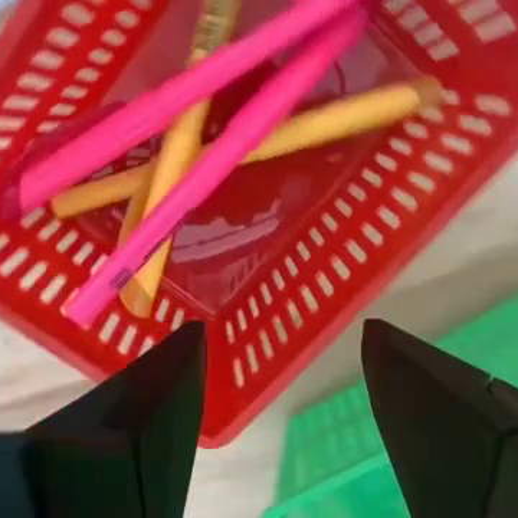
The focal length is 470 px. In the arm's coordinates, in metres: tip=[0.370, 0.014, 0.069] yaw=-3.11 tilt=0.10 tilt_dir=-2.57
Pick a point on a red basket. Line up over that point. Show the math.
Red basket: at (320, 217)
Where the gripper would land: (254, 253)
Offset right in the picture ≈ 0.023 m
Offset up in the picture ≈ 0.015 m
Picture right, in the arm's axes = (cos(yaw), sin(yaw)) = (cos(-3.11), sin(-3.11)) = (-1.000, -0.032)
Picture up, in the arm's axes = (-sin(yaw), cos(yaw)) = (0.032, -1.000)
Move = offset right * picture right + offset up * picture up = 0.023 * (-1.000, -0.032) + 0.015 * (0.032, -1.000) = (-0.023, -0.016) m
Goal = tip + move = (0.370, 0.014) + (-0.023, -0.016) = (0.347, -0.002) m
Length of the move = sqrt((-0.023)^2 + (-0.016)^2) = 0.028 m
Lined up before the move (within 0.02 m)? 0.028 >= 0.02, so no
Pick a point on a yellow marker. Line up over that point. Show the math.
Yellow marker: at (361, 112)
Where the gripper would land: (254, 253)
Offset right in the picture ≈ 0.033 m
Offset up in the picture ≈ 0.052 m
Picture right, in the arm's axes = (cos(yaw), sin(yaw)) = (cos(-3.11), sin(-3.11)) = (-1.000, -0.032)
Picture up, in the arm's axes = (-sin(yaw), cos(yaw)) = (0.032, -1.000)
Move = offset right * picture right + offset up * picture up = 0.033 * (-1.000, -0.032) + 0.052 * (0.032, -1.000) = (-0.031, -0.053) m
Goal = tip + move = (0.370, 0.014) + (-0.031, -0.053) = (0.339, -0.039) m
Length of the move = sqrt((-0.031)^2 + (-0.053)^2) = 0.061 m
Lined up before the move (within 0.02 m)? 0.061 >= 0.02, so no
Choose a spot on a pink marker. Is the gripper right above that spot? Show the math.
Pink marker: at (141, 120)
Where the gripper would land: (254, 253)
Offset right in the picture ≈ -0.037 m
Offset up in the picture ≈ 0.050 m
Picture right, in the arm's axes = (cos(yaw), sin(yaw)) = (cos(-3.11), sin(-3.11)) = (-1.000, -0.032)
Picture up, in the arm's axes = (-sin(yaw), cos(yaw)) = (0.032, -1.000)
Move = offset right * picture right + offset up * picture up = -0.037 * (-1.000, -0.032) + 0.050 * (0.032, -1.000) = (0.039, -0.049) m
Goal = tip + move = (0.370, 0.014) + (0.039, -0.049) = (0.409, -0.035) m
Length of the move = sqrt(0.039^2 + (-0.049)^2) = 0.063 m
Lined up (within 0.02 m)? 0.063 >= 0.02, so no
